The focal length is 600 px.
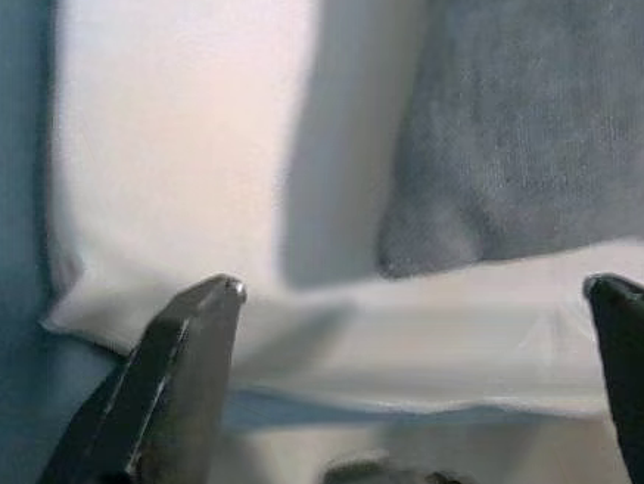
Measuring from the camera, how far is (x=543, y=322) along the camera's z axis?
7.84 inches

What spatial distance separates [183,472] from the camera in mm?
82

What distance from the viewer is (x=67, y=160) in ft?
0.753

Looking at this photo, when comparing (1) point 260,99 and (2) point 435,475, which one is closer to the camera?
(1) point 260,99

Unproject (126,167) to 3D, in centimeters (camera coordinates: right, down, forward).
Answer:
(-7.0, -2.7, 21.9)

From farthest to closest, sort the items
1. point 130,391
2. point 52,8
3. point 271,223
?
point 52,8, point 271,223, point 130,391

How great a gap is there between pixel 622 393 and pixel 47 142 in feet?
0.753

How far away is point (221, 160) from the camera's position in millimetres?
215

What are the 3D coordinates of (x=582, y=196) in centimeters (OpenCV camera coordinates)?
(6.7, -1.2, 14.9)

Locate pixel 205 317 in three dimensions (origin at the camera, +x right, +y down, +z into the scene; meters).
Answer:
(-0.018, 0.012, 0.094)

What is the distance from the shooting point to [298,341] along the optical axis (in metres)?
0.226

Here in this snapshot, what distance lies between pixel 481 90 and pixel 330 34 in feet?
0.337

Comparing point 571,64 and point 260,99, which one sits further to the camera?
point 260,99

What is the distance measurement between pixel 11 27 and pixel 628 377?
0.815 ft

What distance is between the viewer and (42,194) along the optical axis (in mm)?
257

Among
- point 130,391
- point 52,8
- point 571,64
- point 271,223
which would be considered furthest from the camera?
point 52,8

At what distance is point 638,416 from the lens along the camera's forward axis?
0.087m

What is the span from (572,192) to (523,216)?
0.045 ft

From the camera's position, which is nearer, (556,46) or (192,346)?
(192,346)

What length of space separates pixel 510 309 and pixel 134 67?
165mm

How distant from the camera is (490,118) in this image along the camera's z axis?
14.6 centimetres

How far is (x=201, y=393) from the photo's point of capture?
0.090 m
